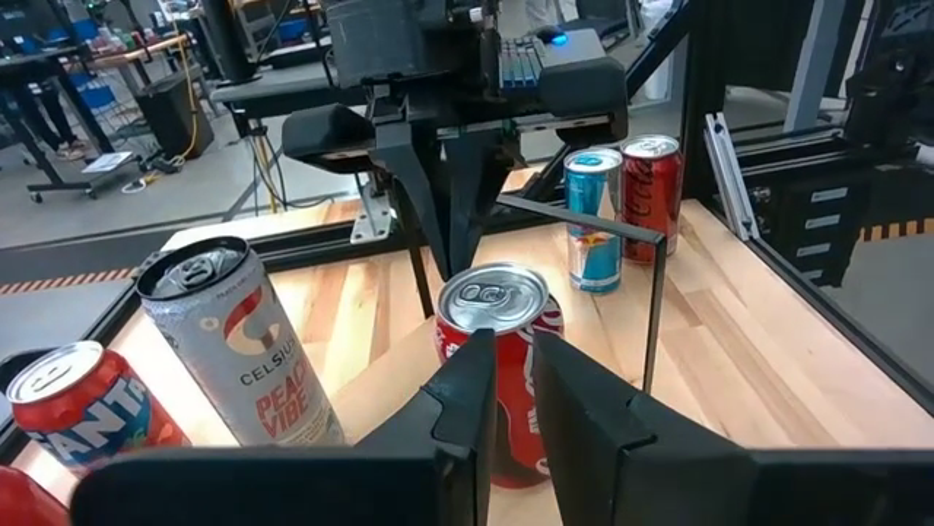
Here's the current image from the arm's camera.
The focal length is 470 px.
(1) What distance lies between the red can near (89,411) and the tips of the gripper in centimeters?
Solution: 33.2 centimeters
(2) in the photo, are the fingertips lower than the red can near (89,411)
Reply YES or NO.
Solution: NO
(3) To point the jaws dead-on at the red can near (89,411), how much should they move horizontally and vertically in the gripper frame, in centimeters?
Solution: 25.9 centimeters left; 13.7 centimeters down
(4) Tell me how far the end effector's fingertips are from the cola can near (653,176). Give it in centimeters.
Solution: 38.8 centimeters
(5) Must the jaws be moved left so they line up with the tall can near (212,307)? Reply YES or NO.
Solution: YES
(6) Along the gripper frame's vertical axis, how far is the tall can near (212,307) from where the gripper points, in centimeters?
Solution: 3.8 centimeters down
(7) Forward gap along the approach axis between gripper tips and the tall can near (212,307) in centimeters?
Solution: 10.4 centimeters
